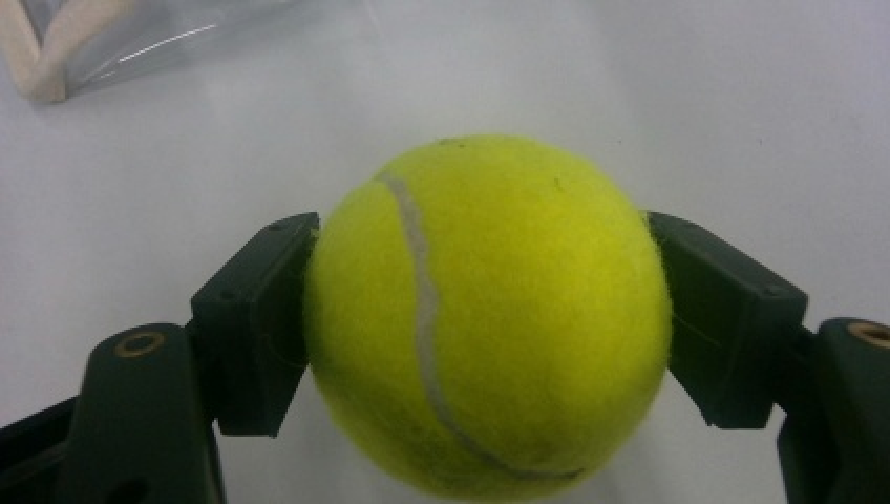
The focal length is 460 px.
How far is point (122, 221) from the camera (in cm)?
13.6
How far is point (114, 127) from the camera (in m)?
0.140
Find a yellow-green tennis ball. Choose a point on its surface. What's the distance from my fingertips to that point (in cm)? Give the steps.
Where the fingertips would meet: at (480, 278), depth ≈ 11.2 cm
Yellow-green tennis ball: at (490, 305), depth ≈ 6.3 cm
Ahead = object depth - fingertip depth = 6.3 - 11.2 = -4.9 cm
Right of the fingertips ≈ -0.3 cm
Down from the fingertips ≈ 0.1 cm
Total distance = √(ahead² + right² + down²) = √((-4.9)² + (-0.3)² + 0.1²) = 4.9 cm
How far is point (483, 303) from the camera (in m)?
0.063
